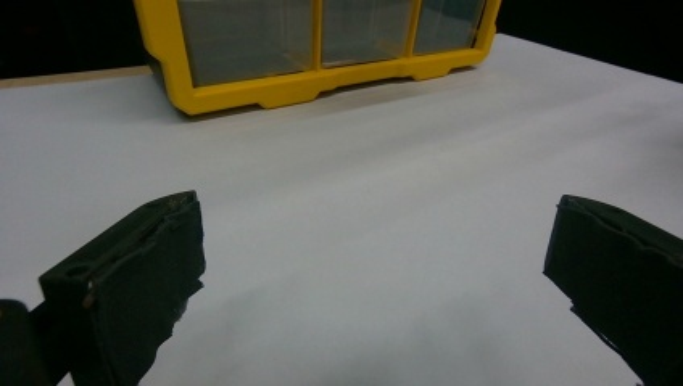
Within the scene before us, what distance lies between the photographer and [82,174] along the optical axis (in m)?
0.22

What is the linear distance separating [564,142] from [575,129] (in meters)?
0.04

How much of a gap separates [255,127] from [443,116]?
0.18 meters

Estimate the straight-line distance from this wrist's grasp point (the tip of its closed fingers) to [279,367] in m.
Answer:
0.07

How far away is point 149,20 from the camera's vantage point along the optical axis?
0.768 ft

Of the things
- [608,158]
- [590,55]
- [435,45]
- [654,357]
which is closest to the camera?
[654,357]

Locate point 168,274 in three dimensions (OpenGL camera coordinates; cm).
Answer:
(-3.6, -1.7, -7.3)

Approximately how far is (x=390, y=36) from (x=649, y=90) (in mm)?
358

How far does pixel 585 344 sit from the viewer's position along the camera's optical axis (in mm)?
153

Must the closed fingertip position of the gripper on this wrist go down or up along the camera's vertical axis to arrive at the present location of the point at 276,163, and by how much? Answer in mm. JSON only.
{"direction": "up", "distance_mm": 27}

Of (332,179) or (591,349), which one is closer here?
(591,349)

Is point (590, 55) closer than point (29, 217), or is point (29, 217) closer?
point (29, 217)

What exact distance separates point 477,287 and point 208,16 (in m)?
0.26

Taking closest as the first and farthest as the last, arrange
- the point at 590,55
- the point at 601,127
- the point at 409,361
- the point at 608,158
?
the point at 409,361, the point at 608,158, the point at 601,127, the point at 590,55

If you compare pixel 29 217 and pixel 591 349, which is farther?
pixel 29 217

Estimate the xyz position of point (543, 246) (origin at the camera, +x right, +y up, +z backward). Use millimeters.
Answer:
(118, -32, -201)

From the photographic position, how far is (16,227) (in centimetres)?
18.0

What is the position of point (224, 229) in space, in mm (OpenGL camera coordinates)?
(-63, -20, -191)

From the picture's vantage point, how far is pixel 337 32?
1.086 ft

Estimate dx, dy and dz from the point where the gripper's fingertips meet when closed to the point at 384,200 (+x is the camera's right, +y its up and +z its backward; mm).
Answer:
(18, 2, -111)

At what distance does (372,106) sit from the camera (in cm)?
33.8

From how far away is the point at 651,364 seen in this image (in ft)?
0.21

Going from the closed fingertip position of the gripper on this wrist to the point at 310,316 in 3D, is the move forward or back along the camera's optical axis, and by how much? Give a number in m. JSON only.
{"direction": "forward", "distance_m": 0.041}

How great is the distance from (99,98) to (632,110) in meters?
0.55

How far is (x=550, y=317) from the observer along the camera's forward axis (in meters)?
0.16

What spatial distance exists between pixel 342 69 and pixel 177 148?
17.8cm

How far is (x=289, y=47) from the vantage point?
31.2cm
